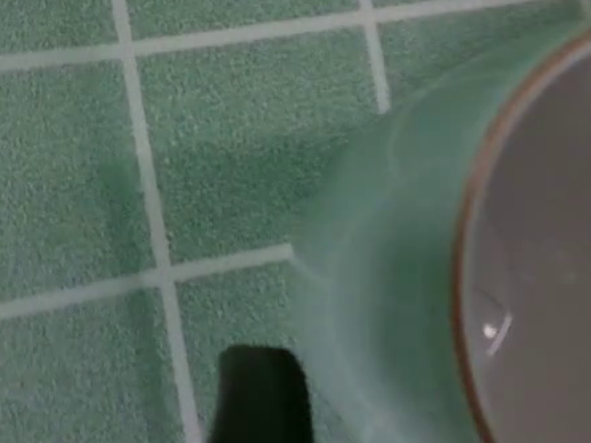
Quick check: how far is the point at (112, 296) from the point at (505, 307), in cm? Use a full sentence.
The segment joining the point at (112, 296) and the point at (505, 307) has a length of 7.5 centimeters.
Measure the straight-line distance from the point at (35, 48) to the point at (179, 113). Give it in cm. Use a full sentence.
The distance from the point at (35, 48) to the point at (179, 113) is 2.7 centimeters.
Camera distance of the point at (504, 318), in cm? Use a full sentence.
Measured from the camera, the point at (504, 318) is 22.7 centimeters away.
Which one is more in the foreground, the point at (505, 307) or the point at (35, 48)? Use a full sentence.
Comparing the point at (505, 307) and the point at (35, 48), the smaller distance from the camera belongs to the point at (35, 48).
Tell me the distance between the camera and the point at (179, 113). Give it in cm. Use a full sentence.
The estimated depth of the point at (179, 113) from the camera is 20.2 centimeters.
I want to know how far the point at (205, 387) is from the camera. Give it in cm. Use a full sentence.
From the viewpoint of this photo, the point at (205, 387) is 20.2 centimeters away.
